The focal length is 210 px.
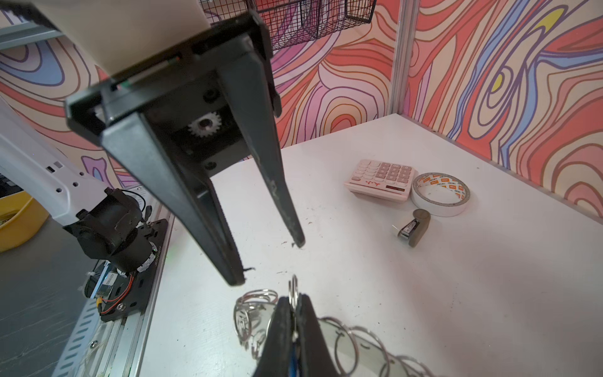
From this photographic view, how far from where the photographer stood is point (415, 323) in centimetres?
27.0

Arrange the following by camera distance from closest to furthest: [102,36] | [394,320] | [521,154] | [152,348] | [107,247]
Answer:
[102,36]
[394,320]
[152,348]
[107,247]
[521,154]

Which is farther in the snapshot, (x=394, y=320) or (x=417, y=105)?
(x=417, y=105)

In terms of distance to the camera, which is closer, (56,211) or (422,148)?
(56,211)

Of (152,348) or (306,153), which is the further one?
(306,153)

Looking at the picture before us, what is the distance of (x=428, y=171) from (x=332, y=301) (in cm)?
35.2

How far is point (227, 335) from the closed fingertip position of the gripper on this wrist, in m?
0.265

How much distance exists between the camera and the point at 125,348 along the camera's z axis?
0.307 m

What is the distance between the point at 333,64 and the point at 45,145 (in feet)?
2.066

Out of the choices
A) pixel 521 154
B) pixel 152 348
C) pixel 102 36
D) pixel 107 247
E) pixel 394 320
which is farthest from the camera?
pixel 521 154

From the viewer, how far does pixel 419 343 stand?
10.02 inches

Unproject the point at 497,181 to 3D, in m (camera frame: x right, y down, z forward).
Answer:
(0.412, -0.011, 0.416)

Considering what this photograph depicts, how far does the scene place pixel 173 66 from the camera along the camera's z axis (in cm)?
9.2

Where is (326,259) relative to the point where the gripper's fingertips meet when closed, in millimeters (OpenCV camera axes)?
(64, 63, 262)

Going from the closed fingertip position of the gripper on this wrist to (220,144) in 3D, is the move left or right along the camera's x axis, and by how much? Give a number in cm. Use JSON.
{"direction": "left", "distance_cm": 4.2}

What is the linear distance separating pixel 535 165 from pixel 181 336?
0.693 m

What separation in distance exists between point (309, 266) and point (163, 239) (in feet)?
1.058

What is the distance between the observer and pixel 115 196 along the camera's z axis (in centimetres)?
34.2

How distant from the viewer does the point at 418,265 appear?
32.2 cm

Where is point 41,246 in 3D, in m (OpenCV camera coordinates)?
(-0.599, 0.133, 0.508)

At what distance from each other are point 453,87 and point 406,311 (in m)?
0.530

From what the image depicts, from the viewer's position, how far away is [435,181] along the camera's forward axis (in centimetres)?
42.9

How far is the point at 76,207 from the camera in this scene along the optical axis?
300 millimetres

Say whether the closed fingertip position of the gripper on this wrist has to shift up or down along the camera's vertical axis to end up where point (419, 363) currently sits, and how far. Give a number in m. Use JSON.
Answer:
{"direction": "down", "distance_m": 0.136}

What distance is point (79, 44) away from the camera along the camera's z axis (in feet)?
0.254

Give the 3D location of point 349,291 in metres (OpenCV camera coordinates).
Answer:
(0.088, 0.144, 0.312)

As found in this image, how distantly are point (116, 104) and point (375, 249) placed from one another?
36.7cm
